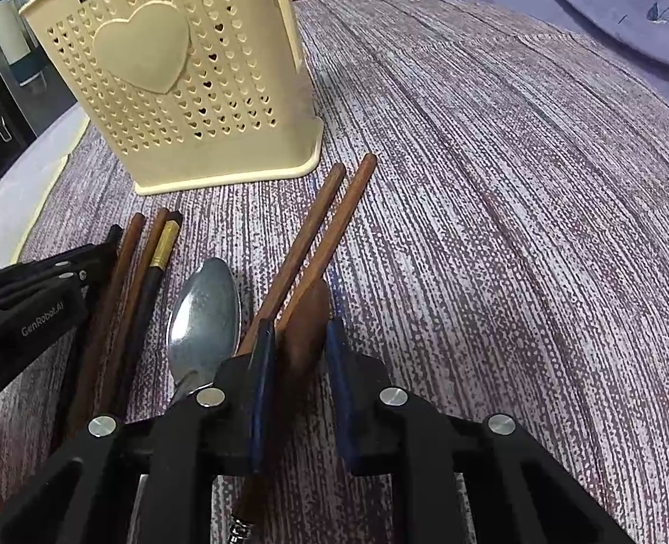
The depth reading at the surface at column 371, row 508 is 10.1 centimetres.
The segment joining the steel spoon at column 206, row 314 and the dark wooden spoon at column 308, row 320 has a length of 4.0 centimetres.
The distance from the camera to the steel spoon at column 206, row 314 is 13.3 centimetres.
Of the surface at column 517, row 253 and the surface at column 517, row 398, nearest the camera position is the surface at column 517, row 398.
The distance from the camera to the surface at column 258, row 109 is 16.6 centimetres.
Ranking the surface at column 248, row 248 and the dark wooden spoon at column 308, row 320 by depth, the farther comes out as the surface at column 248, row 248.
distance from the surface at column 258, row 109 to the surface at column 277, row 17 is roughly 4.9 centimetres
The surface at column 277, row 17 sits 13.1 centimetres from the camera.
